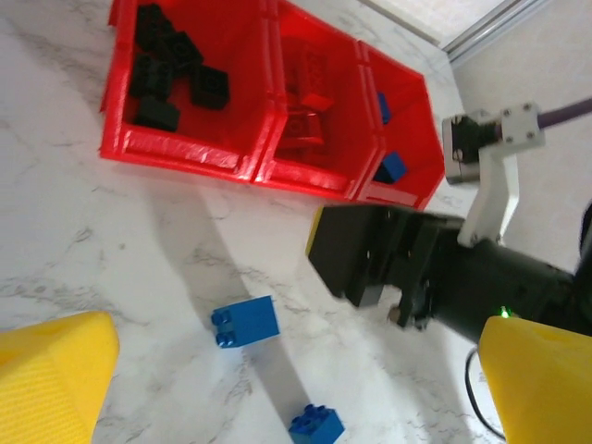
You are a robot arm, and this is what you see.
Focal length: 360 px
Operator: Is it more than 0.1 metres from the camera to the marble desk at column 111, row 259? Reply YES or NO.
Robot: YES.
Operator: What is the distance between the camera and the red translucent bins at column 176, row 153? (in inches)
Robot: About 11.0 inches.
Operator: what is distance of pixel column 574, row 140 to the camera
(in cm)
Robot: About 59.7 centimetres.
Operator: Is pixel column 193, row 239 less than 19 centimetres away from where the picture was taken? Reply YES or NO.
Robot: NO.
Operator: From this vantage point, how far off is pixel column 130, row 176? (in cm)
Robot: About 29.0 centimetres.
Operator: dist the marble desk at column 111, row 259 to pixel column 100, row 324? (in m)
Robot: About 0.195 metres.
